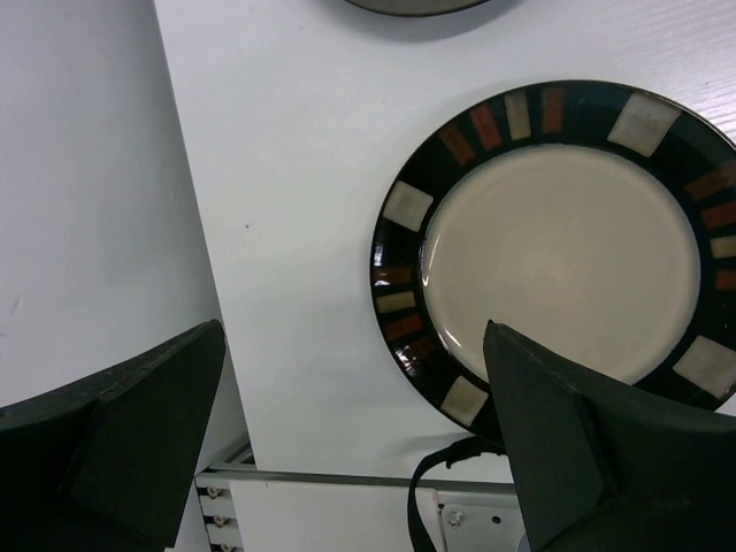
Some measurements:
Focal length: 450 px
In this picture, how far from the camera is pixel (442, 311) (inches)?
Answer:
~12.0 inches
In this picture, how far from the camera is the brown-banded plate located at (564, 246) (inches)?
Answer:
~10.9 inches
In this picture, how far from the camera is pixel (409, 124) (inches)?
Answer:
~11.8 inches
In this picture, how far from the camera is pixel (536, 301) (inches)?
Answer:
~11.3 inches
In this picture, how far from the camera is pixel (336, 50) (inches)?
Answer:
~12.2 inches
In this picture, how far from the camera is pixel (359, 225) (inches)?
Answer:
~12.8 inches
